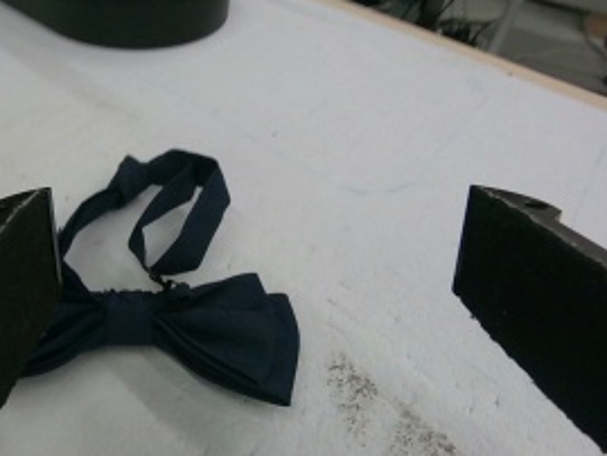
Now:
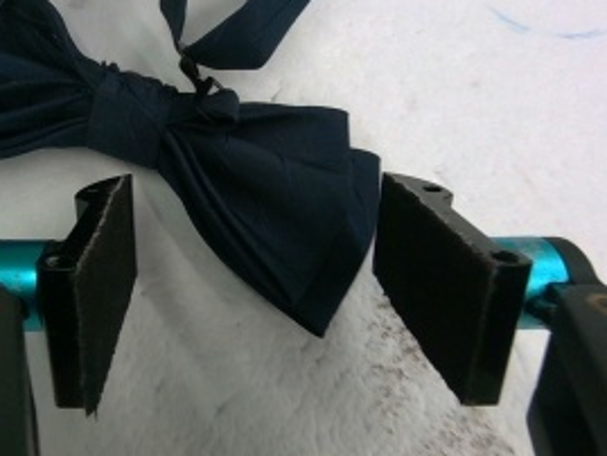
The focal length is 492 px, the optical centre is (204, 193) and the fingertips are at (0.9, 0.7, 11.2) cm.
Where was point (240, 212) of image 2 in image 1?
[215, 348]
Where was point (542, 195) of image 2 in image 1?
[409, 280]
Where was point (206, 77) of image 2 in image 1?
[167, 280]
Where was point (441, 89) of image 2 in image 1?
[327, 237]
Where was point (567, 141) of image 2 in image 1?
[412, 246]
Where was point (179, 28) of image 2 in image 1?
[143, 258]
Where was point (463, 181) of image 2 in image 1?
[360, 284]
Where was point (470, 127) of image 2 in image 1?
[352, 253]
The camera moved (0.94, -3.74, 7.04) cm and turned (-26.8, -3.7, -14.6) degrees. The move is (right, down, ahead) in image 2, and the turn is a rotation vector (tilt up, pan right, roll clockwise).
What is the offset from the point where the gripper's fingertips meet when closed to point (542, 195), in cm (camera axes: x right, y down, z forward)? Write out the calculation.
In image 1: (409, 280)
Lens distortion: small
Without the rotation = (409, 280) rotated by (26.8, 3.7, 14.6) degrees = (448, 103)
Parallax in x = 448 − 542 = -94 px
Pixels from centre = 448 − 204 = 244 px
Depth = (focal length × move right − pixels from centre × move ahead) / parallax = (492 × 0.94 − 244 × 7.04) / (-94) = (462.48 − 1717.76) / (-94) = -1255.28 / (-94) = 13.4 cm
Right of the camera = (x − centre x) × depth / focal length = (542 − 204) × 13.4 / 492 = 9.2 cm
Down from the camera = (y − centre y) × depth / focal length = (195 − 193) × 13.4 / 492 = 0.1 cm
From the fingertips = (right, down, depth) − fingertips = (9.2, 0.1, 13.4) − (0.9, 0.7, 11.2) = (8.3, -0.6, 2.2) cm
If I closed now, would that point be between the fingertips? no
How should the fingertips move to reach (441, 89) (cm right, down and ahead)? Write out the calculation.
In image 1: (327, 237)
Lens distortion: small
Without the rotation = (327, 237) rotated by (26.8, 3.7, 14.6) degrees = (384, 36)
Parallax in x = 384 − 441 = -57 px
Pixels from centre = 384 − 204 = 180 px
Depth = (focal length × move right − pixels from centre × move ahead) / parallax = (492 × 0.94 − 180 × 7.04) / (-57) = (462.48 − 1267.2) / (-57) = -804.72 / (-57) = 14.1 cm
Right of the camera = (x − centre x) × depth / focal length = (441 − 204) × 14.1 / 492 = 6.8 cm
Down from the camera = (y − centre y) × depth / focal length = (89 − 193) × 14.1 / 492 = -3.0 cm
From the fingertips = (right, down, depth) − fingertips = (6.8, -3.0, 14.1) − (0.9, 0.7, 11.2) = (5.9, -3.7, 2.9) cm
If I closed now, would that point be between the fingertips? no
